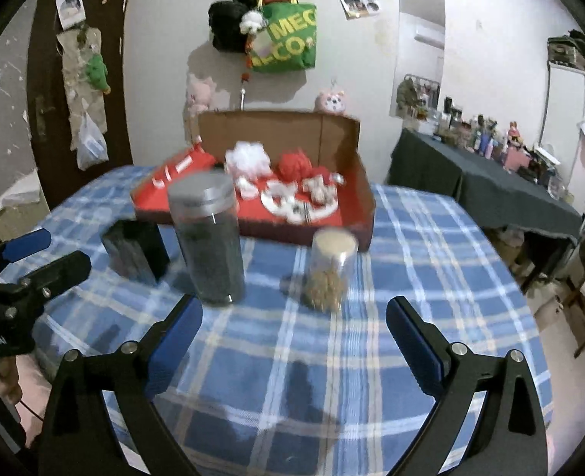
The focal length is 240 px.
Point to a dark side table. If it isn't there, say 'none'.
(486, 186)
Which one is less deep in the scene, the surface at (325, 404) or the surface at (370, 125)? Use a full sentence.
Of the surface at (370, 125) and the surface at (325, 404), the one nearer the lens is the surface at (325, 404).
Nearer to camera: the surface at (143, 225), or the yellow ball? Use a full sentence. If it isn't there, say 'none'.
none
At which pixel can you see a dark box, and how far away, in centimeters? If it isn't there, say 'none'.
(135, 252), 21.4 centimeters
